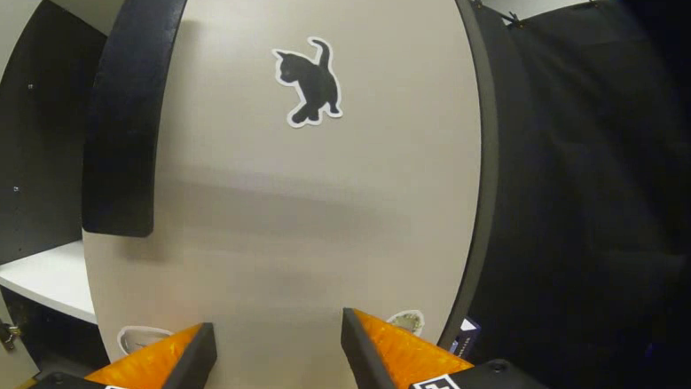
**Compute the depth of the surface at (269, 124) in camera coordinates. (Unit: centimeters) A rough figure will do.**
13 cm.

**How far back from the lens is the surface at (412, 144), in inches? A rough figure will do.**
6 in.

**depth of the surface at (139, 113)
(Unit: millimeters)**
87 mm.

